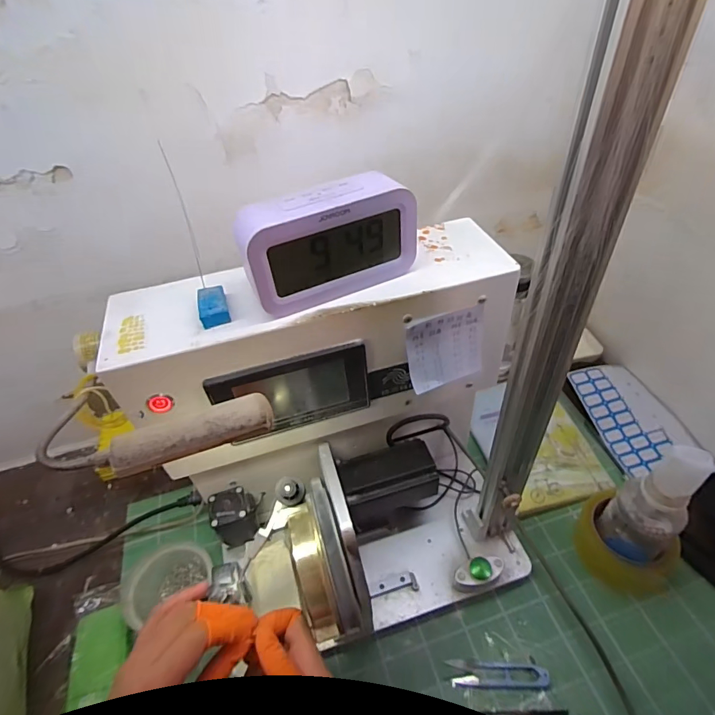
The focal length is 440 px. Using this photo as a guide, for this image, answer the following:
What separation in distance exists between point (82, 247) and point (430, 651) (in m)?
0.604

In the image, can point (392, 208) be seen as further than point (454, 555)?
No

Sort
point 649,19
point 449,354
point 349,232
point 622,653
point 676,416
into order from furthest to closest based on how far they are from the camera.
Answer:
point 676,416 > point 622,653 > point 449,354 > point 349,232 > point 649,19

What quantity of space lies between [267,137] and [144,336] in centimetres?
29.0

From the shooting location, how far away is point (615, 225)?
0.831 feet

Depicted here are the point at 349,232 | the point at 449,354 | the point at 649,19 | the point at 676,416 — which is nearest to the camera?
the point at 649,19

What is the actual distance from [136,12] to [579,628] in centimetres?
75.4

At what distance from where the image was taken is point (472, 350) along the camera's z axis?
421 mm

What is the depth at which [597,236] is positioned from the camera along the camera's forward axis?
0.832 ft

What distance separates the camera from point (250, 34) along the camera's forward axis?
441 mm

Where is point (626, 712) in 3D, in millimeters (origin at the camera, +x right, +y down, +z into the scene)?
(255, 338, 418)

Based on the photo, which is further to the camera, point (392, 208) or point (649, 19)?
point (392, 208)

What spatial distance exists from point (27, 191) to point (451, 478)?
1.960ft

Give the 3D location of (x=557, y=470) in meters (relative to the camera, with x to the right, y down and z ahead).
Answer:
(0.270, 0.152, 0.595)

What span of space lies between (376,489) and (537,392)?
0.218 m

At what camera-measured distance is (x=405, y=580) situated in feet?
1.649

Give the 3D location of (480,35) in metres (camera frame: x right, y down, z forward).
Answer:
(0.134, -0.351, 0.480)

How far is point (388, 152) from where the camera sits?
546 millimetres

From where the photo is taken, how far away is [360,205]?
32.2cm

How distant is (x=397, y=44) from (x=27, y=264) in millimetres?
491

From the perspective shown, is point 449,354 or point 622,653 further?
point 622,653

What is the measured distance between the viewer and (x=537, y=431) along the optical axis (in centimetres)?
39.2

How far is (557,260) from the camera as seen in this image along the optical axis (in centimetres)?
26.4
